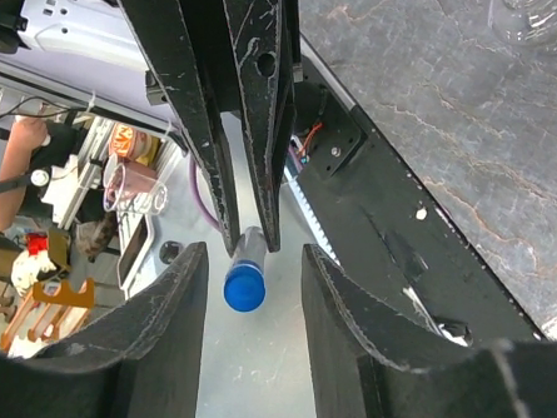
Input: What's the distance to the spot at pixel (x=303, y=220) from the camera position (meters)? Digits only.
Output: 0.569
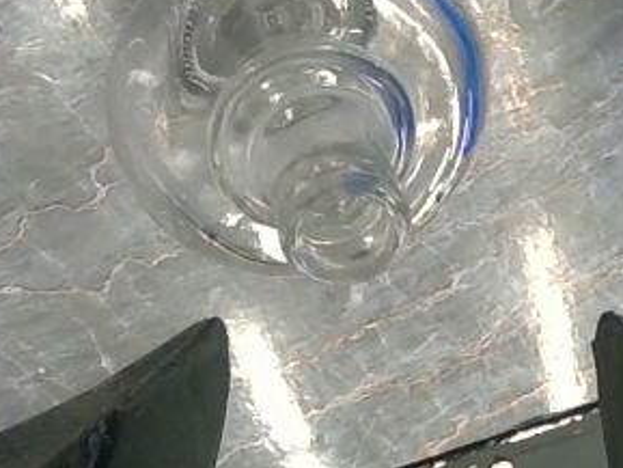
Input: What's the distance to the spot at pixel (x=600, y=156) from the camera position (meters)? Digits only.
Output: 0.246
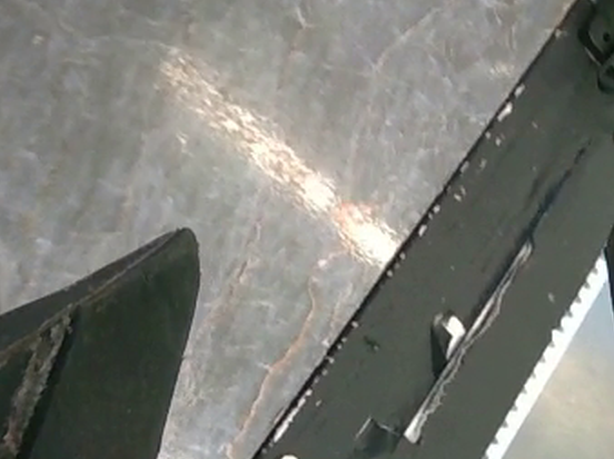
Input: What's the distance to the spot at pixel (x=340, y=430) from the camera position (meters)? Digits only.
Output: 0.379
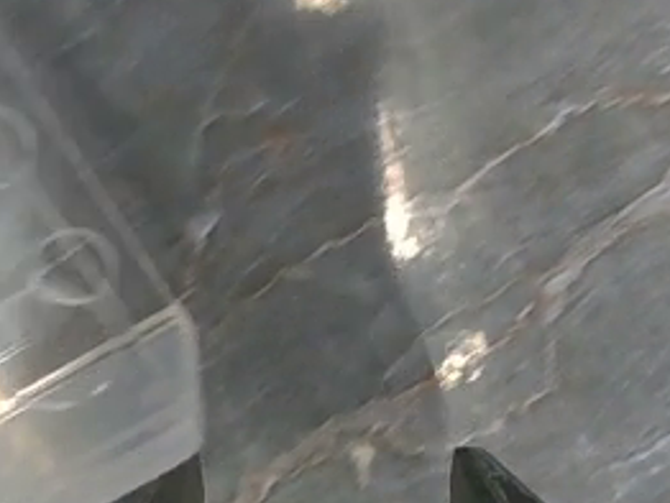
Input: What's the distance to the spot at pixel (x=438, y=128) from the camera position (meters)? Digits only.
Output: 0.144
